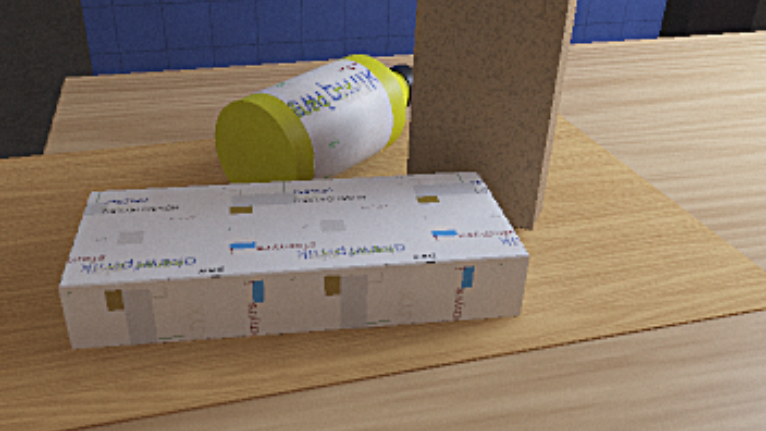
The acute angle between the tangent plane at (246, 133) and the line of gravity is 0°.
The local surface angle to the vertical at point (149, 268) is 89°.
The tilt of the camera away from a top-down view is 60°.
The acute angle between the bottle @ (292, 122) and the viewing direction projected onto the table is 35°.
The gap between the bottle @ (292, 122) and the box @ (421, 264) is 0.013 metres.
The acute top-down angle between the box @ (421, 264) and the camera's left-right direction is 10°.
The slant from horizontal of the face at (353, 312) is 90°.
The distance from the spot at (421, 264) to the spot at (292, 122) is 0.123 metres.
